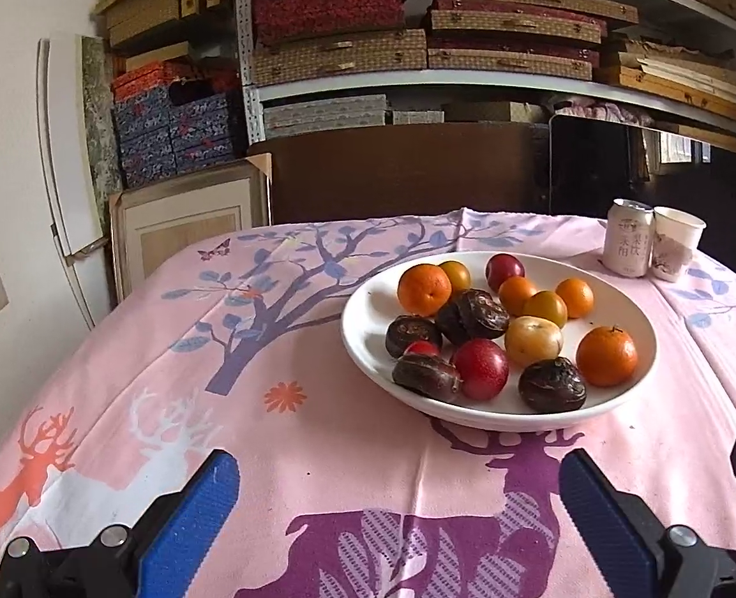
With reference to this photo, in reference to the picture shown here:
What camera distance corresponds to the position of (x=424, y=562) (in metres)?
0.158

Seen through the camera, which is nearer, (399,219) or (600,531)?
(600,531)

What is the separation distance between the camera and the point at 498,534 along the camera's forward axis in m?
0.165

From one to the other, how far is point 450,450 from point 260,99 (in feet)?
4.085

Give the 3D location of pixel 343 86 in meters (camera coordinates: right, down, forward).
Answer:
(-0.085, -0.662, 1.094)

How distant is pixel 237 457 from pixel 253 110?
120.5 centimetres

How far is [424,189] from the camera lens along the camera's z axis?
1.173 m

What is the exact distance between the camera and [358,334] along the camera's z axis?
0.308 meters

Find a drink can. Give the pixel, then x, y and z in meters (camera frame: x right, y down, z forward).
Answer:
(628, 237), at (0.311, -0.084, 0.397)

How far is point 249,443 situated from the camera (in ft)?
0.786

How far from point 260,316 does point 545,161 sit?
105.7 cm

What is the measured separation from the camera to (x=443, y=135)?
1.116 metres

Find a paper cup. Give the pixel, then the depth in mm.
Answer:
(677,242), 367 mm

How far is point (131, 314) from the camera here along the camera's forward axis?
0.422 meters

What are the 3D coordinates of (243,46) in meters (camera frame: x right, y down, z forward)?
(-0.410, -0.822, 1.032)

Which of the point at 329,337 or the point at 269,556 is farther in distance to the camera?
the point at 329,337

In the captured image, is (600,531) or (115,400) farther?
(115,400)

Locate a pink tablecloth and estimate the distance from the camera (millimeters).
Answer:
(339, 499), 197 millimeters

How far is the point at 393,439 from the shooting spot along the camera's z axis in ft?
0.769

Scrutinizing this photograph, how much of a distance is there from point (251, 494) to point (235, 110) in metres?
1.323
